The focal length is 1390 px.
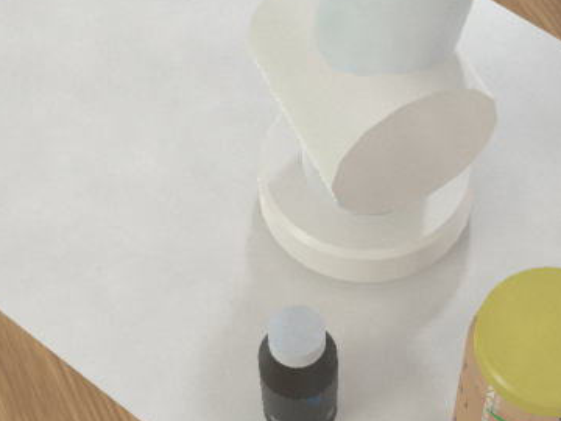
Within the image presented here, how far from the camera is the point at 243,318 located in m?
0.83

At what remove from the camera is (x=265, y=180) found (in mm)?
844

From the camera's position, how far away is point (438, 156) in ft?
2.51

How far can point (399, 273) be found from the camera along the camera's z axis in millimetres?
835

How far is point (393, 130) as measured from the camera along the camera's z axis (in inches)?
28.47

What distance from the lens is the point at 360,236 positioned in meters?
0.82

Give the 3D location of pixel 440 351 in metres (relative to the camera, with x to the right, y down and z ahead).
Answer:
(0.094, 0.083, 0.817)

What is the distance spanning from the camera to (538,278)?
674 mm

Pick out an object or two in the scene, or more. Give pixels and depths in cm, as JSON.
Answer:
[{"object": "jar", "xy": [539, 390], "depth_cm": 64.3}, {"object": "bottle", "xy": [298, 375], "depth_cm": 72.7}]

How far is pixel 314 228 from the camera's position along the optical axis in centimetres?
82.4

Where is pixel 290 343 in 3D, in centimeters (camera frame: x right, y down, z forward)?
(0.5, 6.9, 71.6)
